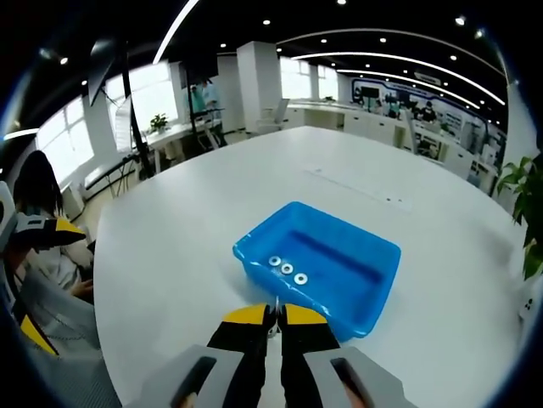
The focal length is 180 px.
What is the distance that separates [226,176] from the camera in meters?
0.477

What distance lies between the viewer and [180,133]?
1.599 meters

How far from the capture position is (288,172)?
1.533ft

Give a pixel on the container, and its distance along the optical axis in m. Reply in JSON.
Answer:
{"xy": [339, 272], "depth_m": 0.218}

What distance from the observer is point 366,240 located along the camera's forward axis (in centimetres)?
20.4

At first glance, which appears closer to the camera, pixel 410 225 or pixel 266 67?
pixel 410 225

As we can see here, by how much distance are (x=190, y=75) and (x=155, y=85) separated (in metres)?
2.824

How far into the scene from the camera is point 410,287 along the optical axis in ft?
0.599

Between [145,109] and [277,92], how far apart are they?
9.944 ft

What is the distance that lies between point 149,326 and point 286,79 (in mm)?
5554

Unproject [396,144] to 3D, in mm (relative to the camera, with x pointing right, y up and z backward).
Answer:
(1782, 1039, -2011)

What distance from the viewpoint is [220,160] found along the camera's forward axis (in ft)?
1.948

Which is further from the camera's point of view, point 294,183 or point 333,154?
point 333,154

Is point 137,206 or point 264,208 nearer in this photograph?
point 264,208

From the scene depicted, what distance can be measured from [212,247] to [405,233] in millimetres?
340

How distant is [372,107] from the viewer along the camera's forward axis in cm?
369.6

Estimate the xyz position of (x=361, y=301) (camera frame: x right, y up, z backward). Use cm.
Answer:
(10.5, -10.2, -18.2)

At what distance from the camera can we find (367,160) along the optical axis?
533 millimetres
